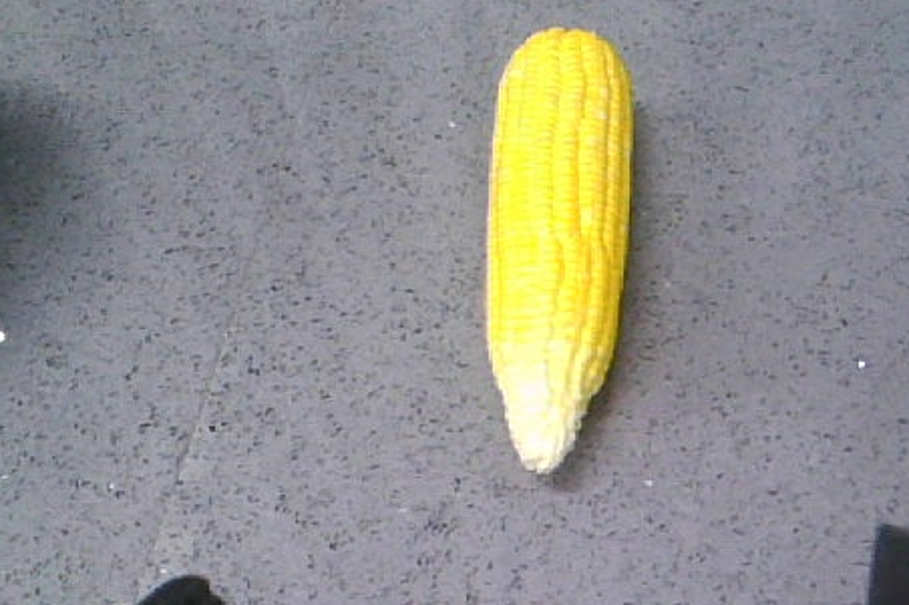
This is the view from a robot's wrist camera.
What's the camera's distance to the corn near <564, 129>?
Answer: Somewhere near 34.1 cm.
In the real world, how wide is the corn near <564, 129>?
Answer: I'd say 4.5 cm.
